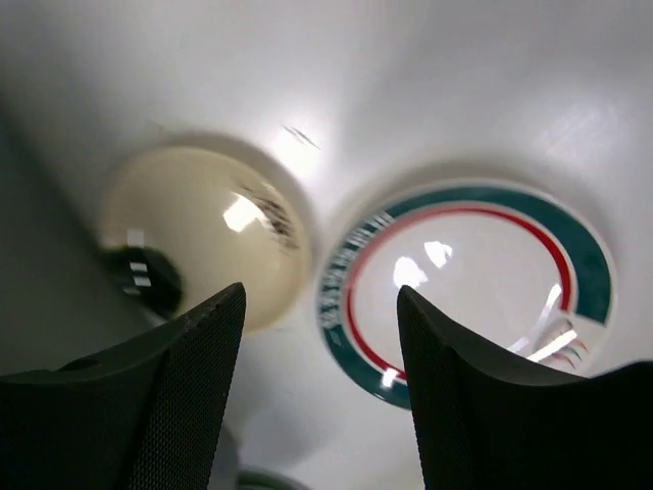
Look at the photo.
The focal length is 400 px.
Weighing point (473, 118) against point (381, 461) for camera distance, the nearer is point (473, 118).
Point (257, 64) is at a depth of 9.1 inches.
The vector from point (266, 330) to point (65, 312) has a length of 5.6 inches.
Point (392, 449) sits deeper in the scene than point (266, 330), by 2.2 inches.
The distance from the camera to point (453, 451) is 3.0 inches.
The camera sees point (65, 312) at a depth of 9.9 inches.
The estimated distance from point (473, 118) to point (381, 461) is 13.2 inches.
